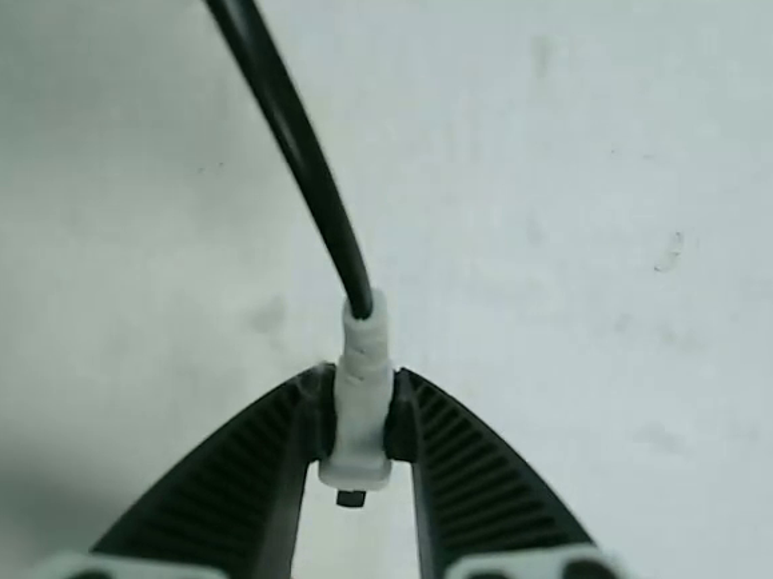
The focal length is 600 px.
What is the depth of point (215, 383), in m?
0.206
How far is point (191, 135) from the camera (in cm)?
17.7
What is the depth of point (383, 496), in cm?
22.6
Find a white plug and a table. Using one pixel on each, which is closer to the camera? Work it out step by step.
White plug: pixel (365, 350), depth: about 12.0 cm
Table: pixel (616, 192), depth: about 18.9 cm
Compare the depths: 12.0 < 18.9
Answer: white plug
